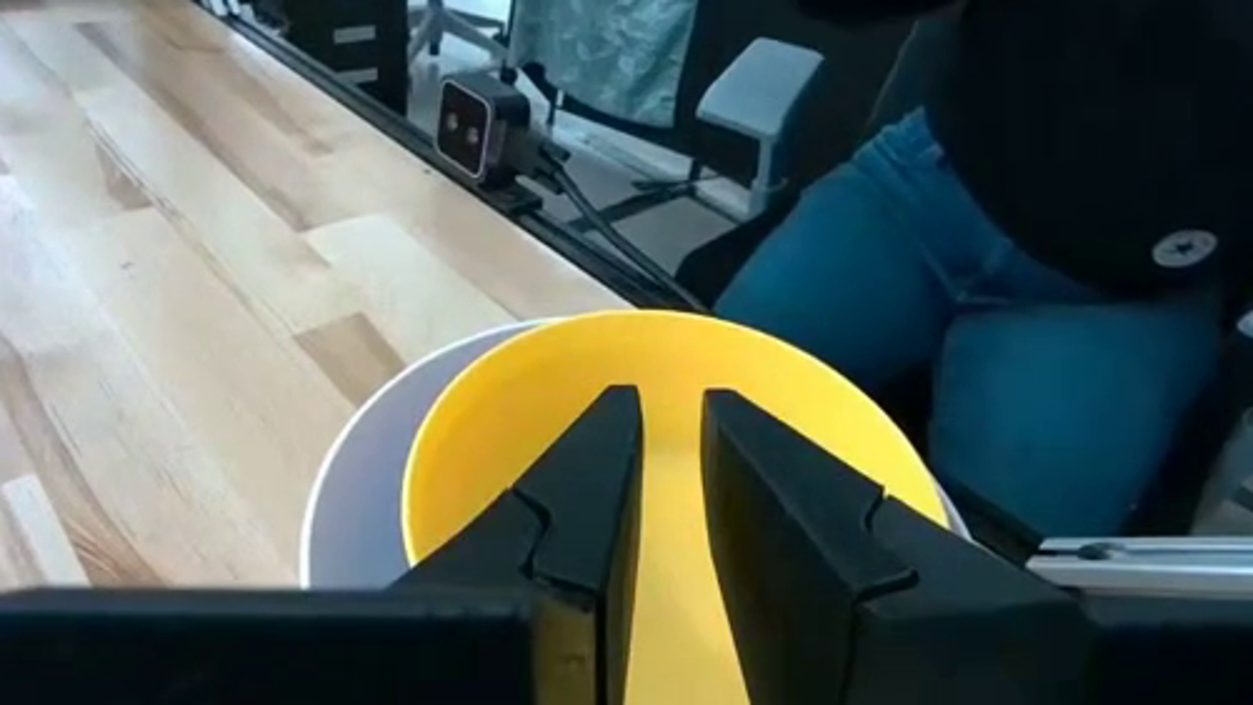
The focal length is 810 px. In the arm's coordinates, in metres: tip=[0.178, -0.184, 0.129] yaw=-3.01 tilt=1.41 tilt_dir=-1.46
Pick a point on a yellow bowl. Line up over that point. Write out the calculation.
Yellow bowl: at (493, 423)
Going straight down, the gripper lands: below the image
Error right in the image: about -0.029 m
Error up in the image: about 0.079 m
Image right, in the arm's axes = (cos(yaw), sin(yaw)) = (cos(-3.01), sin(-3.01)) = (-0.991, -0.131)
Image up, in the arm's axes = (-sin(yaw), cos(yaw)) = (0.131, -0.991)
Move = error right * image right + error up * image up = -0.029 * (-0.991, -0.131) + 0.079 * (0.131, -0.991) = (0.039, -0.074) m
New position = tip + move = (0.178, -0.184) + (0.039, -0.074) = (0.217, -0.258) m
Distance to move = sqrt(0.039^2 + (-0.074)^2) = 0.084 m
Lined up to begin with (within 0.02 m)? 0.084 >= 0.02, so no
